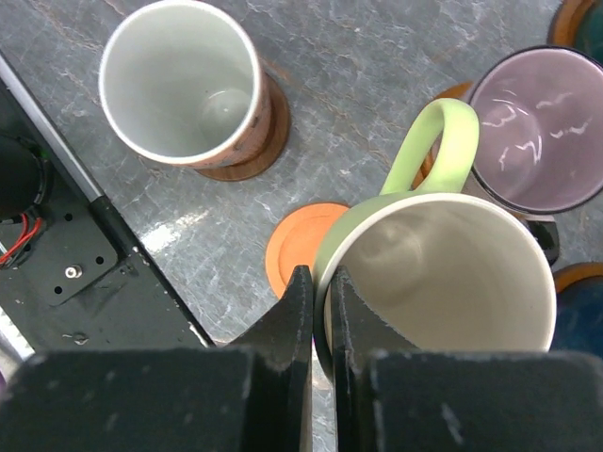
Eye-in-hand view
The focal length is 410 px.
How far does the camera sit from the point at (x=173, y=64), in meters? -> 0.251 meters
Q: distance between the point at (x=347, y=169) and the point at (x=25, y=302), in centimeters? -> 26.9 centimeters
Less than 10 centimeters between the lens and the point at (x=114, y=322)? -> nope
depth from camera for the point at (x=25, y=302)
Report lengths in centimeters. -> 32.8 centimeters
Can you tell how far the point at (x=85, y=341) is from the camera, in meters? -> 0.323 meters
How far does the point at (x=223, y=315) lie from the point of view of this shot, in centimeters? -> 32.2 centimeters
